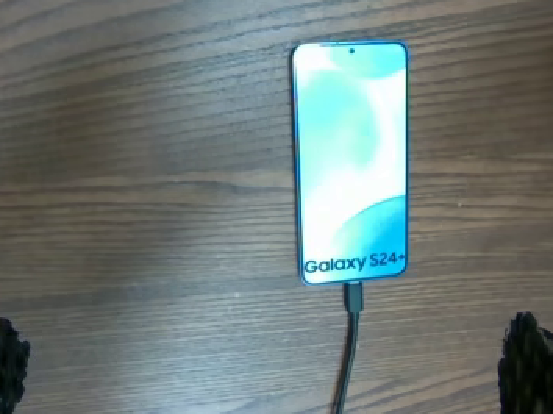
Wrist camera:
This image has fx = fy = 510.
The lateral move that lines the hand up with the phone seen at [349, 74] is 0.05 m right.
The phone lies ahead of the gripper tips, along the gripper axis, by 0.24 m.
